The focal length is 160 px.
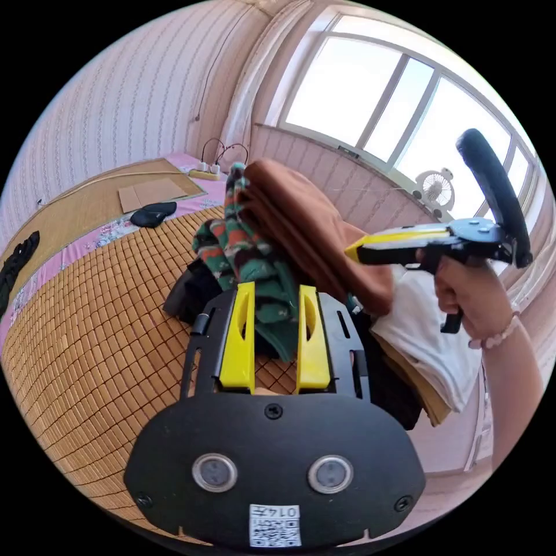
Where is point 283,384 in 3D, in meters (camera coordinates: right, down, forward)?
(0.005, 0.197, 0.283)

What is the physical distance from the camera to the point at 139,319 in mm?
257

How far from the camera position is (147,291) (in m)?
0.299

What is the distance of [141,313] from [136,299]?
40mm

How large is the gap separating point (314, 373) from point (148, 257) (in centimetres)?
47.7

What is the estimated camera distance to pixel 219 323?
84 millimetres

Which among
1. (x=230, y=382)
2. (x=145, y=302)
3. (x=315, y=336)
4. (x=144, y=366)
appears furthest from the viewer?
(x=145, y=302)

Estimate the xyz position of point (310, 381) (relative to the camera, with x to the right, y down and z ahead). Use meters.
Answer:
(0.012, 0.042, 0.061)

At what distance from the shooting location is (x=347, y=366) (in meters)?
0.066

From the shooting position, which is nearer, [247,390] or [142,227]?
[247,390]

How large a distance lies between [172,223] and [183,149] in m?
1.244

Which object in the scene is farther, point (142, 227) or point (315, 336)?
point (142, 227)

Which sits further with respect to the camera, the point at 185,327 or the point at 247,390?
the point at 185,327

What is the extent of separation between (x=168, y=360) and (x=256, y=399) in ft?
0.964

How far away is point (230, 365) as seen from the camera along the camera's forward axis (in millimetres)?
66

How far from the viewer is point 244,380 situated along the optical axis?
6.1 cm

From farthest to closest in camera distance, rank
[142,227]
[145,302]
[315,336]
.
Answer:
[142,227] > [145,302] > [315,336]

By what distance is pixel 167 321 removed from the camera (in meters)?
0.281

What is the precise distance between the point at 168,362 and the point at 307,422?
1.008ft

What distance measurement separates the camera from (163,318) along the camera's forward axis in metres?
0.281

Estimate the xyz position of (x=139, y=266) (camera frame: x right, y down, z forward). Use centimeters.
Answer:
(-36.0, -4.2, 32.3)

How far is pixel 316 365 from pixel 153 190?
888 millimetres

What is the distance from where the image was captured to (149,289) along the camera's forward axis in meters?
0.303
